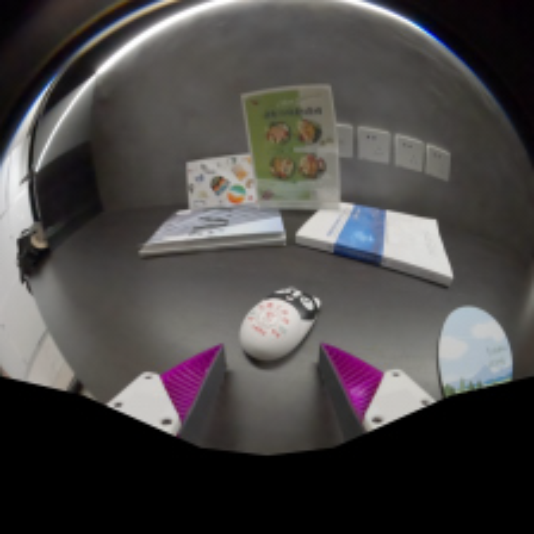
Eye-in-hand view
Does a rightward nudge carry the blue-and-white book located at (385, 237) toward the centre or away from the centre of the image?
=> away from the centre
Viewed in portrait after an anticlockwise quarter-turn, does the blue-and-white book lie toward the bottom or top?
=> top
